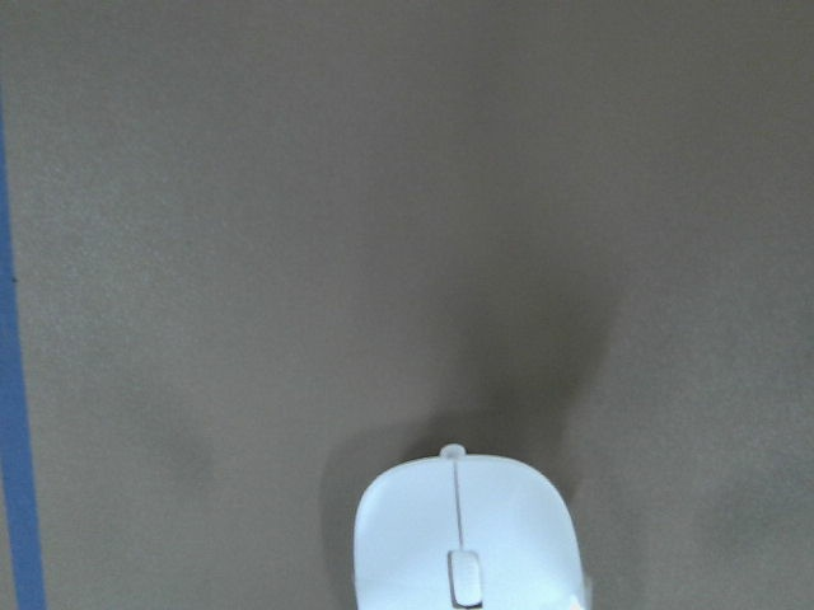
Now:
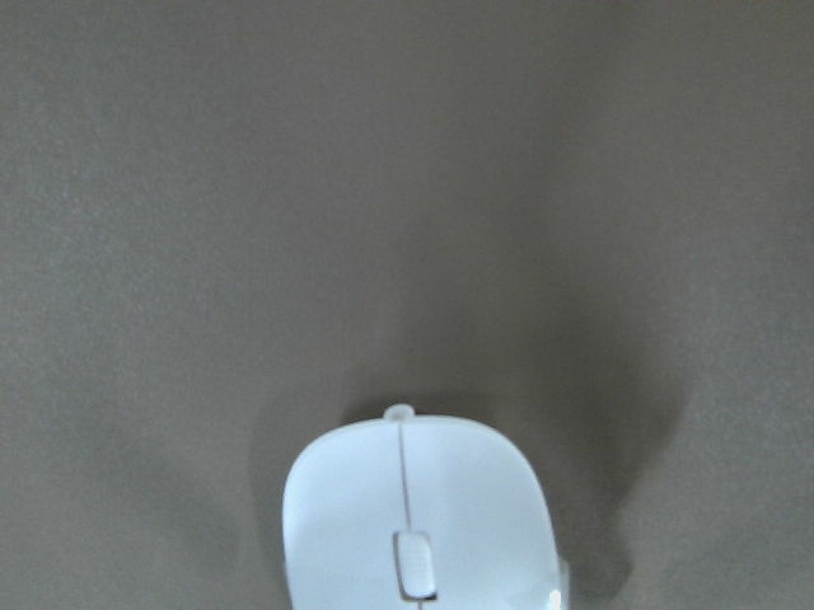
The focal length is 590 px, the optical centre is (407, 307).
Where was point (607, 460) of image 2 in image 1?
[620, 489]
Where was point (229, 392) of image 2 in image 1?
[302, 441]
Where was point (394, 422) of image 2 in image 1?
[449, 460]
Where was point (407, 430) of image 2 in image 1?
[461, 466]
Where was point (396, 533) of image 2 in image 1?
[450, 552]
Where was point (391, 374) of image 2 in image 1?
[438, 422]
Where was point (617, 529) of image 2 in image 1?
[631, 547]
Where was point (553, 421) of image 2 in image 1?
[574, 457]
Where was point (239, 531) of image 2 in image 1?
[307, 559]
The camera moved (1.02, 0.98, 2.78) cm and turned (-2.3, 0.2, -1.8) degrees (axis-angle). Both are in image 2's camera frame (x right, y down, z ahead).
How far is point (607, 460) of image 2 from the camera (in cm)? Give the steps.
In image 1: (620, 489)
Lens distortion: small
With the camera's turn undone = (620, 489) rotated by (2.3, -0.2, 1.8) degrees = (610, 470)
Shift in y = 470 - 460 = 10 px
Pixels from centre = 470 - 307 = 163 px
Depth = (focal length * move down - pixels from centre * move ahead) / shift = (590 * 0.98 - 163 * 2.78) / 10 = (578.2 - 453.14) / 10 = 125.06 / 10 = 12.5 cm
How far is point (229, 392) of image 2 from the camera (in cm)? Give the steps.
In image 1: (302, 441)
Lens distortion: small
With the camera's turn undone = (302, 441) rotated by (2.3, -0.2, 1.8) degrees = (297, 413)
Shift in x = 297 - 229 = 68 px
Pixels from centre = 297 - 407 = -110 px
Depth = (focal length * move right - pixels from centre * move ahead) / shift = (590 * 1.02 - (-110) * 2.78) / 68 = (601.8 - (-305.8)) / 68 = 907.6 / 68 = 13.3 cm
